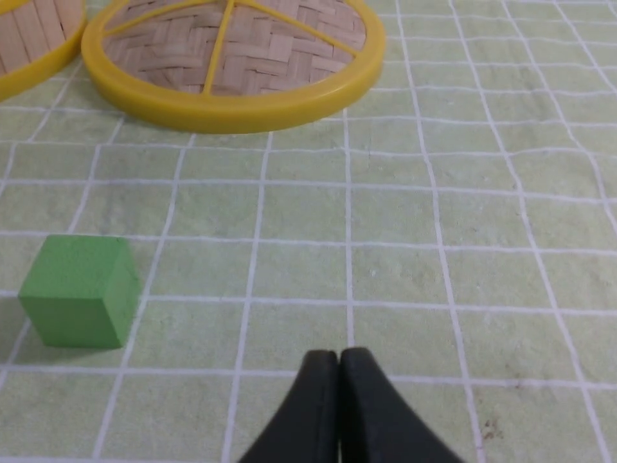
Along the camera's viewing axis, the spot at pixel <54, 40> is 421 mm out.
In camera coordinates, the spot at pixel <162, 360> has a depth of 253 mm.
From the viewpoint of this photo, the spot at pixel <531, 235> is 310 mm away.
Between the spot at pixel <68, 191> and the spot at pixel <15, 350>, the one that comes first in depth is the spot at pixel <15, 350>.
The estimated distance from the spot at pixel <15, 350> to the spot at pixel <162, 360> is 65 mm.
